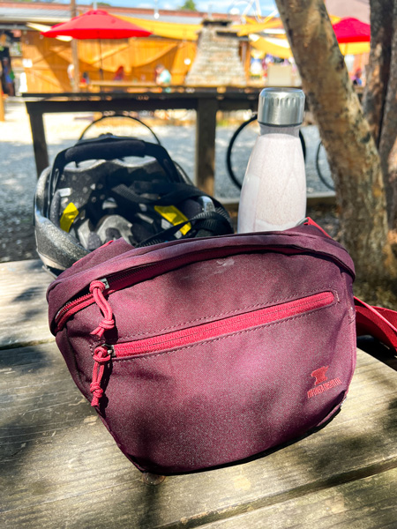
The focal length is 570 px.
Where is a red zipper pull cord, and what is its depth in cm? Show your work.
Location: (98, 373)
Edges: (93, 406), (101, 346)
Apparent size = sqrt((101 - 93)^2 + (406 - 346)^2) = 61 px
Actual size ≈ 4.5 cm
Depth = focal length * actual size / apparent size = 570 * 4.5 / 61 = 42.0 cm
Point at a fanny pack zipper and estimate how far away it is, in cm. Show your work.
Location: (149, 271)
Edges: (56, 314), (337, 258)
Apparent size = sqrt((337 - 56)^2 + (314 - 258)^2) = 287 px
Actual size ≈ 21.8 cm
Depth = focal length * actual size / apparent size = 570 * 21.8 / 287 = 43.3 cm
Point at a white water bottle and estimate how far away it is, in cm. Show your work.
Location: (274, 166)
Edges: (267, 229), (285, 88)
Apparent size = sqrt((285 - 267)^2 + (229 - 88)^2) = 142 px
Actual size ≈ 14.5 cm
Depth = focal length * actual size / apparent size = 570 * 14.5 / 142 = 58.2 cm
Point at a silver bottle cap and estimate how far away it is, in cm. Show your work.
Location: (280, 107)
Edges: (258, 108), (303, 105)
Apparent size = sqrt((303 - 258)^2 + (108 - 105)^2) = 45 px
Actual size ≈ 4.5 cm
Depth = focal length * actual size / apparent size = 570 * 4.5 / 45 = 57.0 cm
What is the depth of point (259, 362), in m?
0.440
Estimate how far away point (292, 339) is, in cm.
45.3
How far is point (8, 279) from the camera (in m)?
0.686
